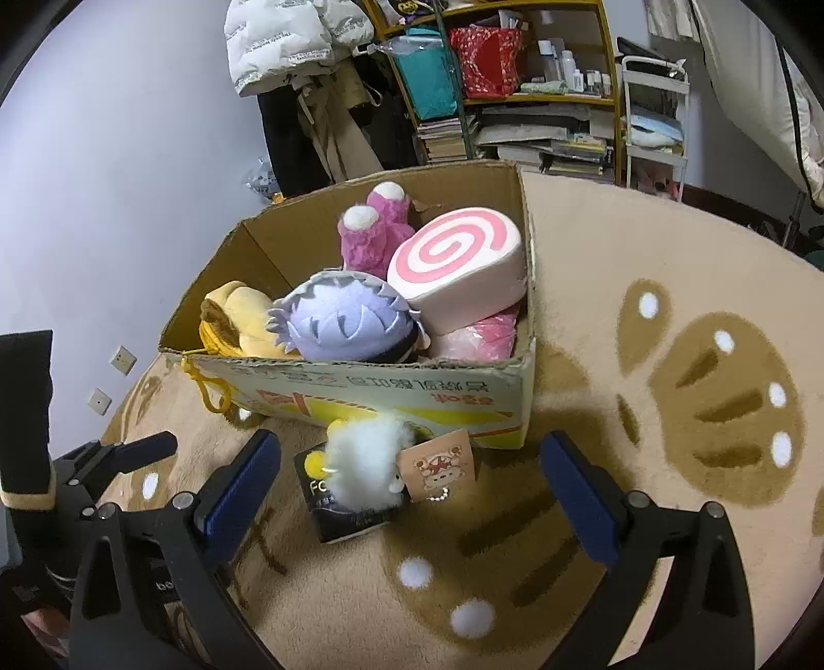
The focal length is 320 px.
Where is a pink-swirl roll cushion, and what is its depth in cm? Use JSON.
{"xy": [459, 268], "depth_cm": 16.2}
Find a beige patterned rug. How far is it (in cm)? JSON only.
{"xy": [644, 243], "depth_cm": 23.9}
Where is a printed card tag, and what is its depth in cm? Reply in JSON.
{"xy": [438, 464], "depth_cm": 16.0}
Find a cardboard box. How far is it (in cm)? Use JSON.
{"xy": [392, 397], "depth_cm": 13.6}
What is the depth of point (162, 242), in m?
0.87
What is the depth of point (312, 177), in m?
1.01
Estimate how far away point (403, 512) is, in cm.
18.0
